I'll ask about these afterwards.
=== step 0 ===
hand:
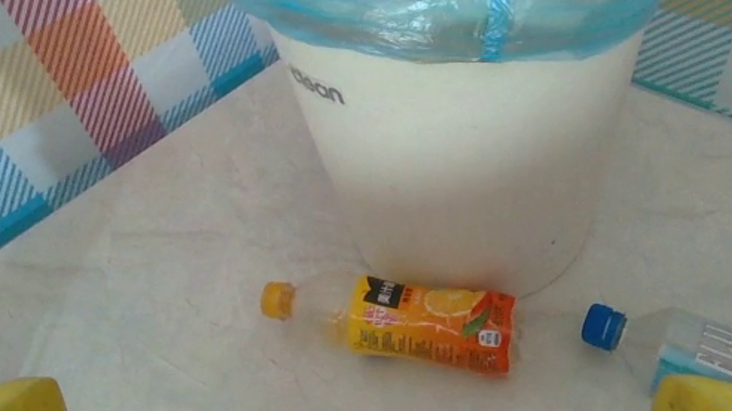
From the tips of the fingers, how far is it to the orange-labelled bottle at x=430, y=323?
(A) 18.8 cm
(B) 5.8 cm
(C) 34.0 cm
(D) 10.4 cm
(C)
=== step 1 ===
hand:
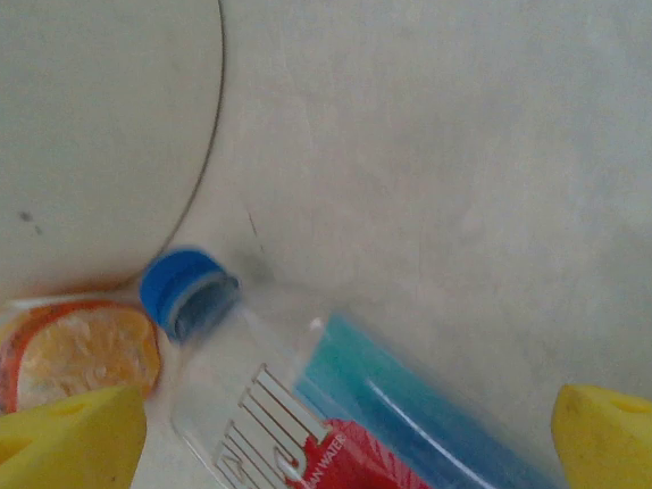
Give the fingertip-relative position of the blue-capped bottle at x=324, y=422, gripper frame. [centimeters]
Left 0.5 cm, down 0.5 cm, forward 0.1 cm.
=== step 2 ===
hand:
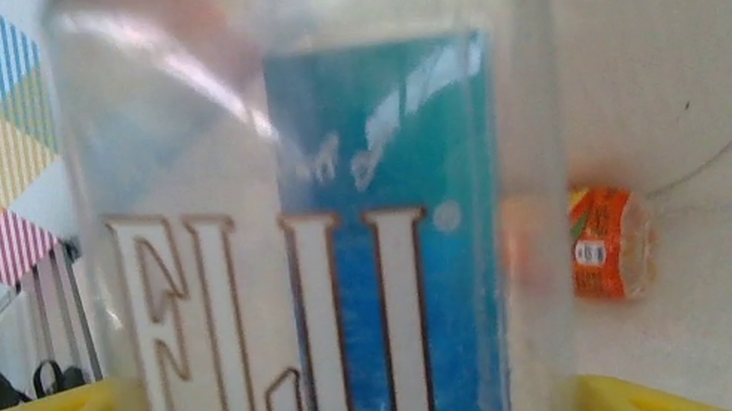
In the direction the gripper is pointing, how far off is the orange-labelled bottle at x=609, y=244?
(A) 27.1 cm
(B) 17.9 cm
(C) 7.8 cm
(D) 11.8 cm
(B)
